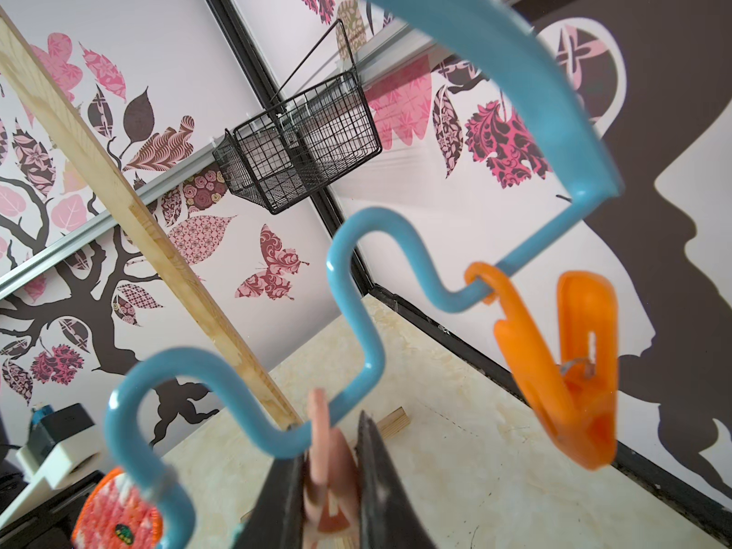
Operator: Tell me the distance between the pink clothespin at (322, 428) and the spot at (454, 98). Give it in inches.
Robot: About 12.4 in
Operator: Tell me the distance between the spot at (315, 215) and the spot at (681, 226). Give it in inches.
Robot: About 24.2 in
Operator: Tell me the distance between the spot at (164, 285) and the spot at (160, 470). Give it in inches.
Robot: About 25.4 in
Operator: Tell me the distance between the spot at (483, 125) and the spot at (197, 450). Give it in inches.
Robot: About 28.0 in
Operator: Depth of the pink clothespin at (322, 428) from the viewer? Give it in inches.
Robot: About 3.0 in
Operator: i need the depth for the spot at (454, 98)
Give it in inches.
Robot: About 12.0 in
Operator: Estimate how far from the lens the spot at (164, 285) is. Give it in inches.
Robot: About 24.2 in
